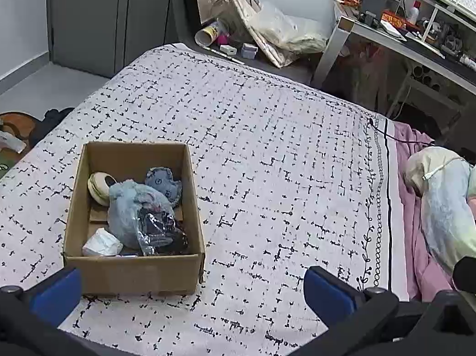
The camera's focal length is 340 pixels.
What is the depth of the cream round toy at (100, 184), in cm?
53.3
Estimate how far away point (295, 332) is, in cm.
39.9
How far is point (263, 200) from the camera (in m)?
0.57
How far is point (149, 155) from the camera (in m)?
0.52
